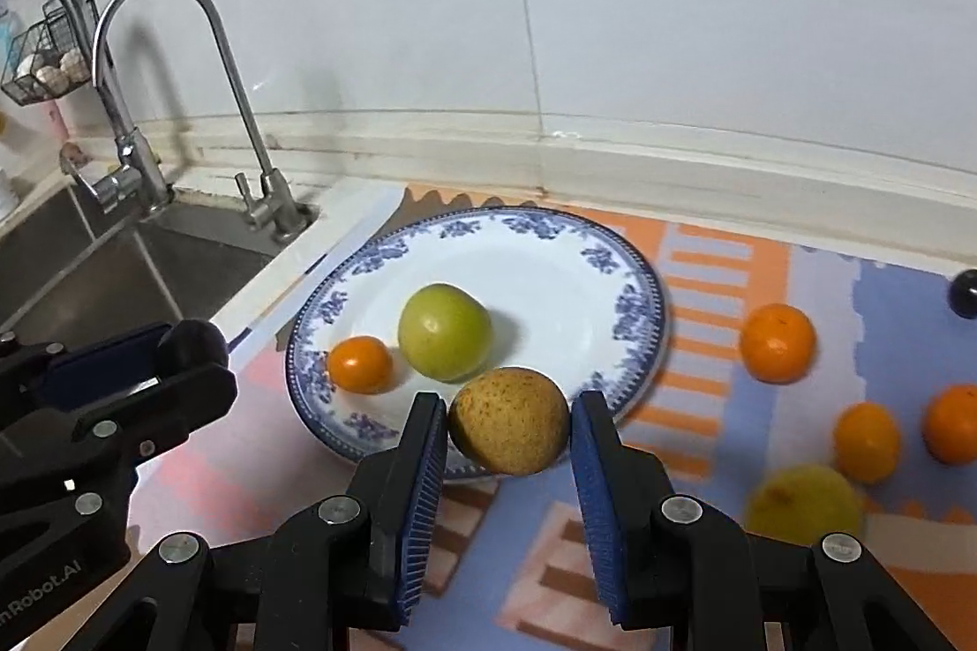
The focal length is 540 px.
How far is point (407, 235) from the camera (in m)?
0.382
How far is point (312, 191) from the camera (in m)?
0.494
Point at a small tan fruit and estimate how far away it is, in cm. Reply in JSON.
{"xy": [511, 412], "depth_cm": 11.1}
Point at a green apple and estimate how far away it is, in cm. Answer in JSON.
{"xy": [443, 329], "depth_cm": 25.8}
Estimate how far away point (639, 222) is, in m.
0.362
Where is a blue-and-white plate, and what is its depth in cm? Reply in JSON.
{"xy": [575, 301], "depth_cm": 31.3}
